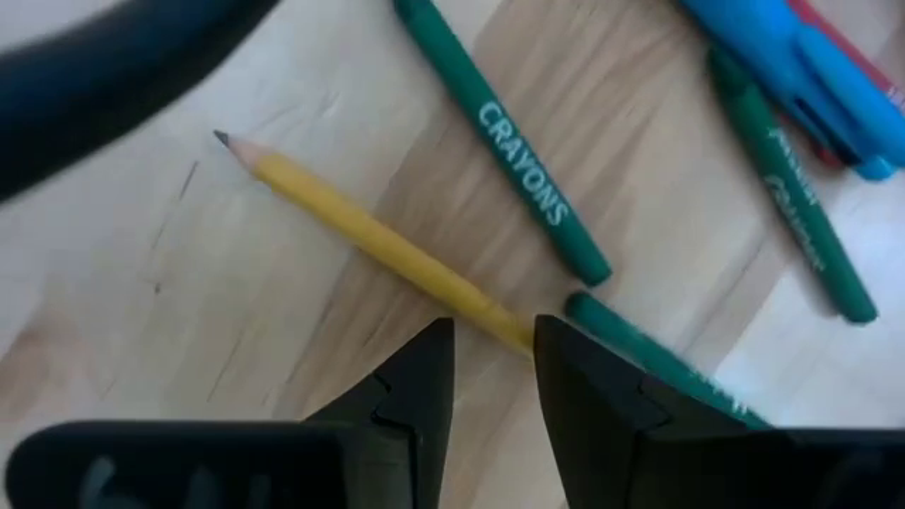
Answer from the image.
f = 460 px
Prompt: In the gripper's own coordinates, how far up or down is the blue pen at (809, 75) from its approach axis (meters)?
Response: 0.060 m up.

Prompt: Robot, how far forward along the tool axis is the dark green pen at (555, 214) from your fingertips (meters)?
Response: 0.009 m.

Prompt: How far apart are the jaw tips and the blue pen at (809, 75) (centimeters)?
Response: 9.8 cm.

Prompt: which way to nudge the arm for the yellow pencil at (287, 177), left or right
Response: Left.

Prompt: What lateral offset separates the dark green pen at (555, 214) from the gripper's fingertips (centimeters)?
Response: 1.3 cm right.

